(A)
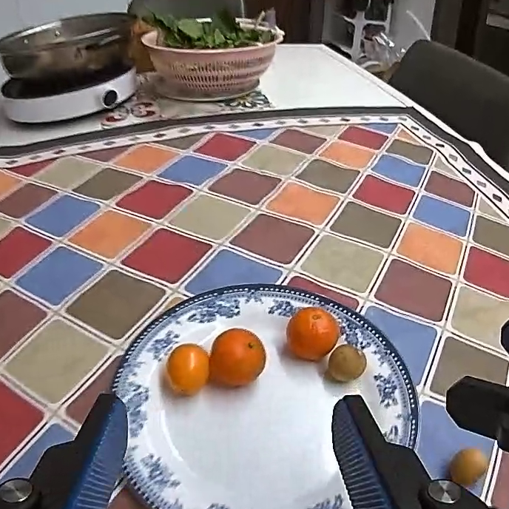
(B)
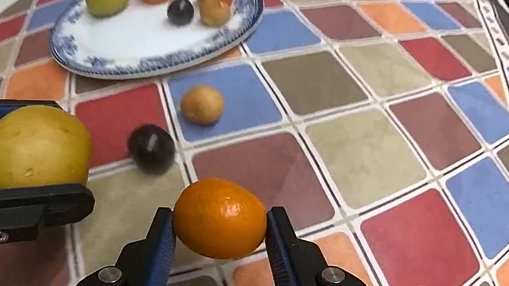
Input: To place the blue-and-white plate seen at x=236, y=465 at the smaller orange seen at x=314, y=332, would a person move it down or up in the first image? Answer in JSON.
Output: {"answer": "up"}
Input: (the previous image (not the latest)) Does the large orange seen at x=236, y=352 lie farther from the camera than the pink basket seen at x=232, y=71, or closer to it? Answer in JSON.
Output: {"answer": "closer"}
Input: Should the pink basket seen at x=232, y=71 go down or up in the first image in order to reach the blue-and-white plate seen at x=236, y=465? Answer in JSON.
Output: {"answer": "down"}
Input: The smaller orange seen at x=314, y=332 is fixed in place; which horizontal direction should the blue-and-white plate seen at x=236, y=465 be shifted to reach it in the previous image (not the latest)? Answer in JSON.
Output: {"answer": "right"}
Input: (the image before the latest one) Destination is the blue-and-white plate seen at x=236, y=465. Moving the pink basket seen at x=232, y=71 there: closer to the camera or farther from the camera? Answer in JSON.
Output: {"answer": "closer"}
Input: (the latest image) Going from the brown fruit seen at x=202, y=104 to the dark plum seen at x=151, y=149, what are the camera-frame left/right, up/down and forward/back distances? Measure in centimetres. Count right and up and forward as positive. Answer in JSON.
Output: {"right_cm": -2.7, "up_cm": -2.6, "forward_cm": -2.2}
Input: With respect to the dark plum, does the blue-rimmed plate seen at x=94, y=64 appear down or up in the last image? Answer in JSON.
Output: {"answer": "up"}
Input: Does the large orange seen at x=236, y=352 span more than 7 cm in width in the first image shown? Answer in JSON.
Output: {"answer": false}
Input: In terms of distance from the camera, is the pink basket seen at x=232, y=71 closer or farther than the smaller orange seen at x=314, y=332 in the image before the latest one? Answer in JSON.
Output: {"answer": "farther"}
